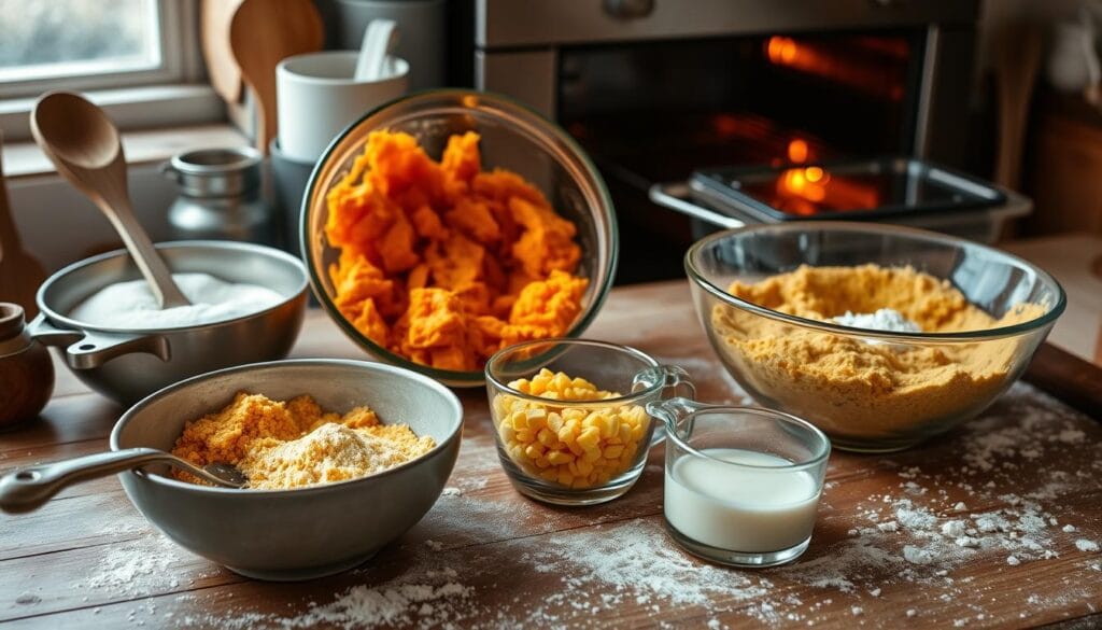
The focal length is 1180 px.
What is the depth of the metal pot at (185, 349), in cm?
104.4
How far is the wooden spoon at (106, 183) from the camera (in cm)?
115.9
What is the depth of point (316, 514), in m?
0.799
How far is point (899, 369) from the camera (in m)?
1.024
